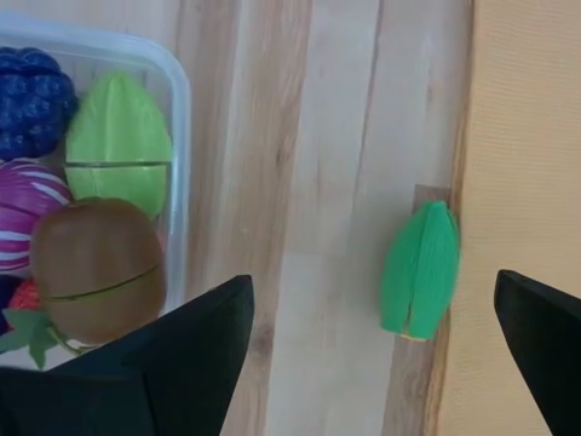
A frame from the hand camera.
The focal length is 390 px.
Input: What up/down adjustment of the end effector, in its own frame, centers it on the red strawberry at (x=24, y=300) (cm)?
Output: Just 3.8 centimetres down.
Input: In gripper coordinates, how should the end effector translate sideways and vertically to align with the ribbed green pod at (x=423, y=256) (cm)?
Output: Go 4.2 centimetres right and 4.6 centimetres down.
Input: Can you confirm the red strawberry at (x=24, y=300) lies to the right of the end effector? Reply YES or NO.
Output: NO
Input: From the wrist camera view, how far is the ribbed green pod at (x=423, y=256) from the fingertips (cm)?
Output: roughly 13.7 centimetres
